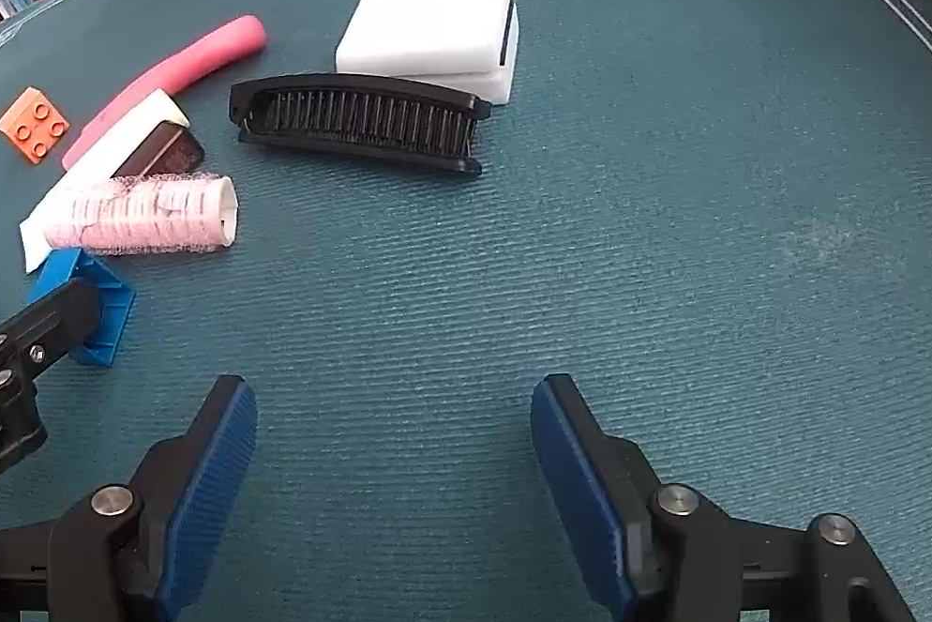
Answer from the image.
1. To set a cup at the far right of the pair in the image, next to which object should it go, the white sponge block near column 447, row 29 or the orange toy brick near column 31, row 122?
the white sponge block
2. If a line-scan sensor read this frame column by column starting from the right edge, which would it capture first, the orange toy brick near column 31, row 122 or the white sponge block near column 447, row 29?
the white sponge block
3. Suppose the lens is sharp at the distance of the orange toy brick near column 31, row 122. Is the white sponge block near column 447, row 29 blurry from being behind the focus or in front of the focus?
in front of the focus
